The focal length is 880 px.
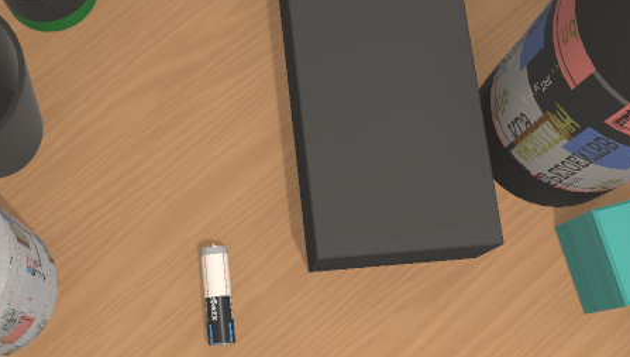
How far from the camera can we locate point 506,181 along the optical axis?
48.0 centimetres

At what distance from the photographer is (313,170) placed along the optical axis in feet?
1.407

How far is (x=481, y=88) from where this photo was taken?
1.619ft

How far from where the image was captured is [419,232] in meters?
0.427

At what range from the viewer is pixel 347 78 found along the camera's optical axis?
44.1 centimetres

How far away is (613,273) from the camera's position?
0.432 metres

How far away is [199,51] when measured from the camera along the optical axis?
0.493 meters

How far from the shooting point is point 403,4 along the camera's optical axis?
452mm

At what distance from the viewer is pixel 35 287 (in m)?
0.403

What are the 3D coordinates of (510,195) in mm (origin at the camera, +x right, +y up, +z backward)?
(105, -9, -490)
